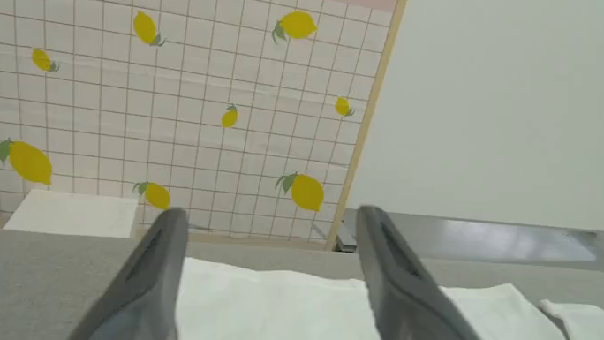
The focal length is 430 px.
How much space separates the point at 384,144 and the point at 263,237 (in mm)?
419

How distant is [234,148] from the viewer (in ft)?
3.022

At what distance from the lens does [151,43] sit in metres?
0.794

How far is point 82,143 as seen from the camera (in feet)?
2.759

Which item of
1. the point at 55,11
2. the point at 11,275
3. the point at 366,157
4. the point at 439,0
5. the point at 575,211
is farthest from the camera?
the point at 575,211

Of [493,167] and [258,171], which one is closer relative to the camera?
[258,171]

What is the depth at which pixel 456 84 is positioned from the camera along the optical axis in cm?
116.3

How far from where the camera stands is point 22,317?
11.58 inches

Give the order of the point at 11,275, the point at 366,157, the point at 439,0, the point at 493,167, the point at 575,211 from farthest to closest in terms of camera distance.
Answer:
the point at 575,211 > the point at 493,167 > the point at 366,157 > the point at 439,0 > the point at 11,275

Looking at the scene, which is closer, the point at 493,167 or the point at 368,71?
the point at 368,71

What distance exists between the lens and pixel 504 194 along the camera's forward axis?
4.461 feet

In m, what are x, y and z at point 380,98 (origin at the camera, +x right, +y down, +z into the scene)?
(0.194, -0.181, 1.128)

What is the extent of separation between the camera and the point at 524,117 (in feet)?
4.125

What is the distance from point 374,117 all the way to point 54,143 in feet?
2.495

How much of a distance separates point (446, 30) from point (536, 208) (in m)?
0.676

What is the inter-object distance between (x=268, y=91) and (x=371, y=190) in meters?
0.489

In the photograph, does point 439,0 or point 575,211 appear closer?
point 439,0

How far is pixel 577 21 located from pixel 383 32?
61.5cm

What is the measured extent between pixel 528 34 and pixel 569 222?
26.36 inches

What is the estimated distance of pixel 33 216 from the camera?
77.8 centimetres

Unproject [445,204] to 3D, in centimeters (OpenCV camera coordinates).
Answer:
(42.0, 10.2, 132.2)

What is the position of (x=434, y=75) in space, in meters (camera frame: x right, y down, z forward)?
(0.329, -0.238, 1.140)

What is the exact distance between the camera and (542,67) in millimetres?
1206
